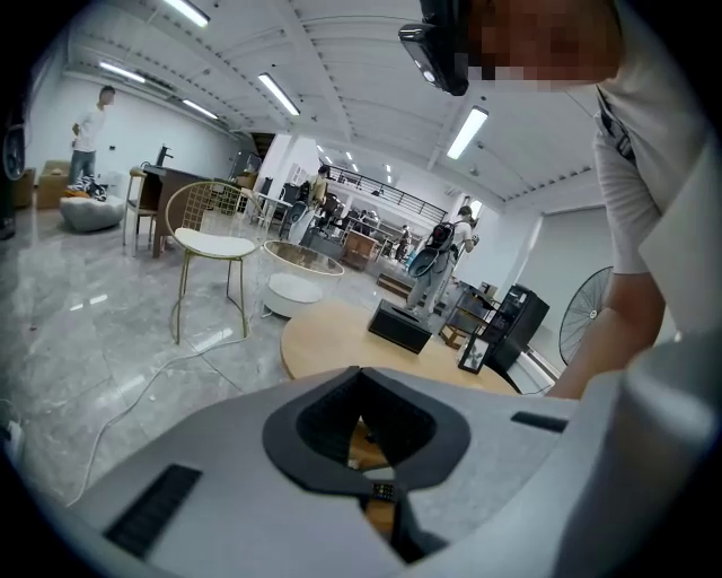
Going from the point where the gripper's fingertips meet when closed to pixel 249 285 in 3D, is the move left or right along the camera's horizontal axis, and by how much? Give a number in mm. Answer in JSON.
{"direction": "left", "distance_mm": 974}

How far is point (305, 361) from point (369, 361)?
0.567 ft

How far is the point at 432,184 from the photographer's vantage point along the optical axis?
435.8 cm

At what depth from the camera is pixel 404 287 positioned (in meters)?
3.585

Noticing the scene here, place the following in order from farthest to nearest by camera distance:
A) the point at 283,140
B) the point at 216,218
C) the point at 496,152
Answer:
the point at 283,140, the point at 216,218, the point at 496,152

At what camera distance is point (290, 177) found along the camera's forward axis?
453.2cm

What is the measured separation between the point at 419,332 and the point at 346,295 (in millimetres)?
1644

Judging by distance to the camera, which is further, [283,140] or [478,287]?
[283,140]

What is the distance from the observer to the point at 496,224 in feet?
10.452

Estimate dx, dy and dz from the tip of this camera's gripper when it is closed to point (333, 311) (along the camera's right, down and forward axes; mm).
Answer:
(-104, 51, 498)

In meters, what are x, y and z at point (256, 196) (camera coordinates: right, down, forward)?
(-2.556, -2.120, 3.579)

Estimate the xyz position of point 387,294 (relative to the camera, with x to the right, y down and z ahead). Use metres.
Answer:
(0.495, 0.209, 3.002)

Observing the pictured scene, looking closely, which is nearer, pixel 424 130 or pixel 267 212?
pixel 424 130

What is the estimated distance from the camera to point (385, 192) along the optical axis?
4.737 meters

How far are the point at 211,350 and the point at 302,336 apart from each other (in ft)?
2.151

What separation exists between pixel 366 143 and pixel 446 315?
4.073 meters

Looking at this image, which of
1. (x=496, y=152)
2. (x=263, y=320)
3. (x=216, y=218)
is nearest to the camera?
(x=263, y=320)

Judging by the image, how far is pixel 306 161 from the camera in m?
4.835

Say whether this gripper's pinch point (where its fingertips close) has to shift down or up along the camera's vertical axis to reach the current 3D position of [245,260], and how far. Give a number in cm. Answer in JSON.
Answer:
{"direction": "up", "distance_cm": 31.1}

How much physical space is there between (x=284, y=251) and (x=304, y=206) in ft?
7.015

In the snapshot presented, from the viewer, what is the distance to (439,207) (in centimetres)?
461.0

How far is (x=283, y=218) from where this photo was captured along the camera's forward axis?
3.797 meters

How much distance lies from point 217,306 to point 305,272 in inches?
25.84

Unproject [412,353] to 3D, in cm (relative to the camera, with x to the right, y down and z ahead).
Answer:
(18.0, 24.6, 54.5)

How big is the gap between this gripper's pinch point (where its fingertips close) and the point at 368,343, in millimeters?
416

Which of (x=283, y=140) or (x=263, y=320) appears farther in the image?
(x=283, y=140)

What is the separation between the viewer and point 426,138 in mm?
2404
